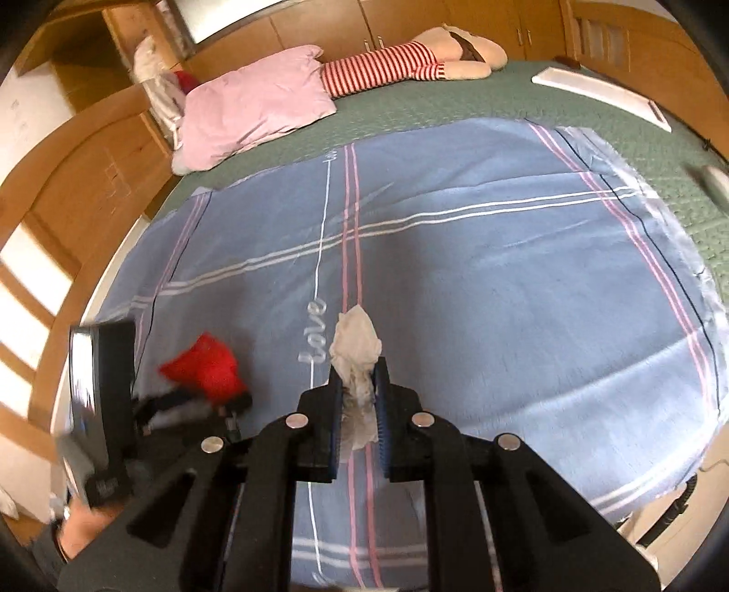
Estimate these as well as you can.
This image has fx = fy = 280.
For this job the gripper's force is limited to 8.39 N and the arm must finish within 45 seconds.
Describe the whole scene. A wooden bed with a green cover has a blue cloth with pink and white stripes laid over part of it. A pink pillow, a doll-like figure in red and white stripes and a white tray-like object lie toward the back, with wooden cabinets behind. In front, a black gripper holds something white and crumpled, and a small red item is on the left.
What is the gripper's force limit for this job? 8.39 N
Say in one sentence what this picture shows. A black gripper holds a crumpled white piece of tissue or cloth above a bed spread with a blue striped cloth.
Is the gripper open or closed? Mostly closed, gripping something
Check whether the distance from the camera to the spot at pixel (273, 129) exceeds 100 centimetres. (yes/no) no
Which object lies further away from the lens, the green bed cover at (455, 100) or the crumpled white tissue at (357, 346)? the green bed cover
